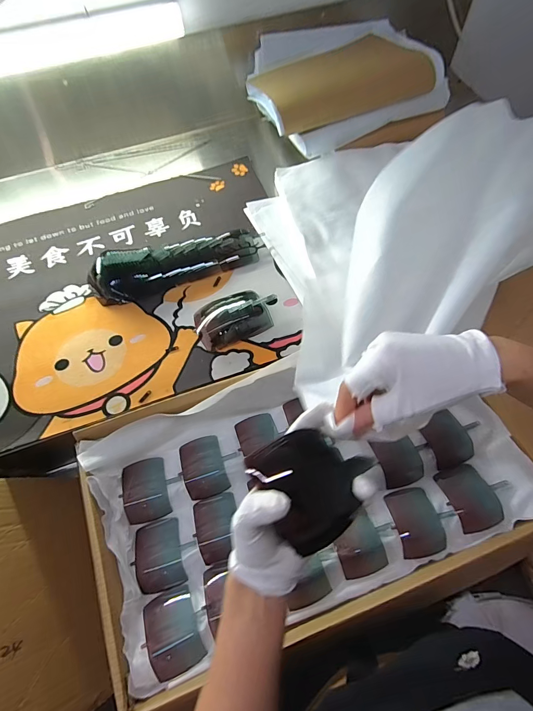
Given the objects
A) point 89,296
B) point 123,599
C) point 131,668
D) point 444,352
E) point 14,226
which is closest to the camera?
point 444,352

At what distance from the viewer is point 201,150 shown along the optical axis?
2.600 ft

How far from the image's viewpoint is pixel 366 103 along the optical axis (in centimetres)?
68.7

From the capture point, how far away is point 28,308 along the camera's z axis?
61.7cm

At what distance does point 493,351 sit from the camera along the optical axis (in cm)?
26.2

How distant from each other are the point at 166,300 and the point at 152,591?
0.440 m

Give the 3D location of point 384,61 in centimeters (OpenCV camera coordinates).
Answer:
(21.9, -54.4, 65.1)

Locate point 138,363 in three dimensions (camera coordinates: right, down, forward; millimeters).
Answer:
(-207, 12, 569)

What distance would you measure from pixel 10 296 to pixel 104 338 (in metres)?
0.206

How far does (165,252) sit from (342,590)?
58.2 centimetres

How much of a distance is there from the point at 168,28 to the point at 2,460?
0.826 m

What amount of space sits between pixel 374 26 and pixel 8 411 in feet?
3.419

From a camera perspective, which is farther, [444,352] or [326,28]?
[326,28]

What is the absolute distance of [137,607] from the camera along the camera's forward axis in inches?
17.96

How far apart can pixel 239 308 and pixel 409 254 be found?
0.264 metres

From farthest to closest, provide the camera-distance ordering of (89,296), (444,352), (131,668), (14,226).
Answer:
(14,226) > (89,296) > (131,668) > (444,352)

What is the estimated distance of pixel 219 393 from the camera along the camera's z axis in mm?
522

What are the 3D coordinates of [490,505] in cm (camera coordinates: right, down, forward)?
(31.6, 21.2, 49.7)

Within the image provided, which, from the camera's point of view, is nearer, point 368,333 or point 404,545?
point 368,333

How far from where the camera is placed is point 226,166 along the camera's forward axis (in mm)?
765

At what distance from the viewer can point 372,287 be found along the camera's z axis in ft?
1.455

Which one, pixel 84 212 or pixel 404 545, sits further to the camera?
pixel 84 212

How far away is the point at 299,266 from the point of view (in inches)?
24.12
